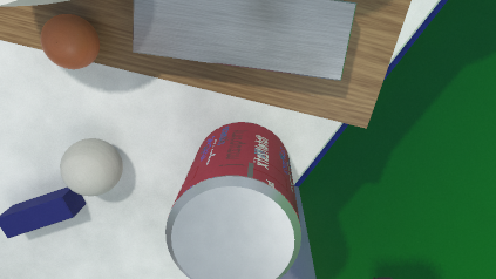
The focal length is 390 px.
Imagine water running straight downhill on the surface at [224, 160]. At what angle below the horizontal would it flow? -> 90 deg
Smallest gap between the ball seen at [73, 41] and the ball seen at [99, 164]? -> 5.0 cm
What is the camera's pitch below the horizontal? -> 72 deg
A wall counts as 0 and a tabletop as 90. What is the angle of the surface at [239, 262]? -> 90 deg
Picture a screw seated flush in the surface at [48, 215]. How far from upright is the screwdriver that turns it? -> 0 deg
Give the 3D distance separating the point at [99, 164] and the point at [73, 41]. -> 8.3 cm
